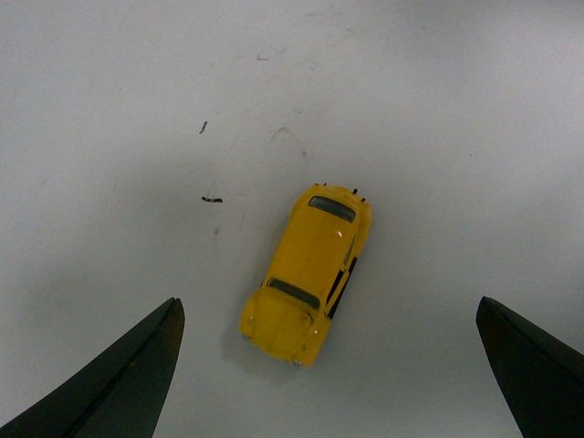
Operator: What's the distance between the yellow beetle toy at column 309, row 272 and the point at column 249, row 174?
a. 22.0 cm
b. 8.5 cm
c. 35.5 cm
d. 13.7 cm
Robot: b
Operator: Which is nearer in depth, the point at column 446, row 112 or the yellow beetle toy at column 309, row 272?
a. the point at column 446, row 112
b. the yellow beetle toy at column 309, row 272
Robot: b
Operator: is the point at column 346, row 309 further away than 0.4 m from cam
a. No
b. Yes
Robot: a
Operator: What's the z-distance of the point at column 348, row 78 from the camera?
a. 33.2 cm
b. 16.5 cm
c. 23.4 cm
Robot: c
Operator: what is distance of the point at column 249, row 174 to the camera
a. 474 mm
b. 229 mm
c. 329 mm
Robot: b
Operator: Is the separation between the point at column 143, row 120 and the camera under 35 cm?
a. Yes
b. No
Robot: a
